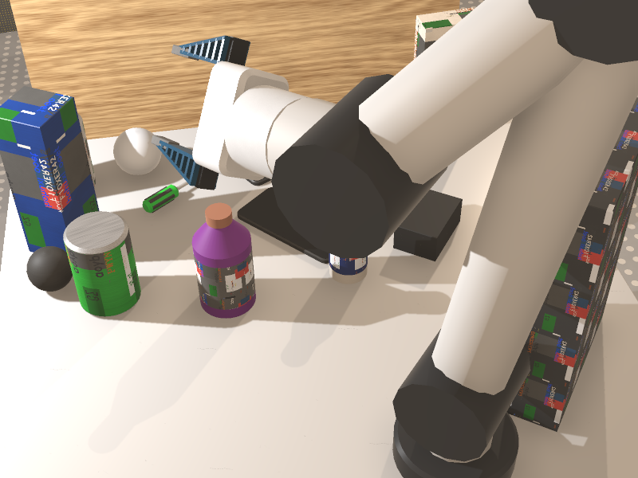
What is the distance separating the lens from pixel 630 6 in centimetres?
52.3

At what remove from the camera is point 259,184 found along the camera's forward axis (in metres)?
1.290

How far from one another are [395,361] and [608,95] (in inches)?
20.59

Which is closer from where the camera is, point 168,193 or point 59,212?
point 59,212

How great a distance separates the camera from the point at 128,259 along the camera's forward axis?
1072mm

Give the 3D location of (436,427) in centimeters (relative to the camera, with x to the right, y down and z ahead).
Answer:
(10.9, 17.4, 85.4)

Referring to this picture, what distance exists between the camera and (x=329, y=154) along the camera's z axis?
616 mm

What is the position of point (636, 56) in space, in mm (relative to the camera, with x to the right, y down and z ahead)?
(185, -106, 538)

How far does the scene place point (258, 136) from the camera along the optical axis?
71.1cm

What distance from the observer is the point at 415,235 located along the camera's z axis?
1.157m

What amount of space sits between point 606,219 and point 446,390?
0.666ft

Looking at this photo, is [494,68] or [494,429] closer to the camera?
[494,68]

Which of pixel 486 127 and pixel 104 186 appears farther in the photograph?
pixel 104 186

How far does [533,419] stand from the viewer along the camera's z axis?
0.975 m

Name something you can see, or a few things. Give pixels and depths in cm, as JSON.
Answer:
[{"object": "box", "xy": [429, 225], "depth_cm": 116.2}, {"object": "bottle", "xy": [224, 264], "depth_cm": 104.3}, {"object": "ball", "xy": [49, 268], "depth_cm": 110.3}]

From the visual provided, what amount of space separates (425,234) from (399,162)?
0.529 meters

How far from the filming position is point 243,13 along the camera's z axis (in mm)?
1634

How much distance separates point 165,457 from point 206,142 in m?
0.363
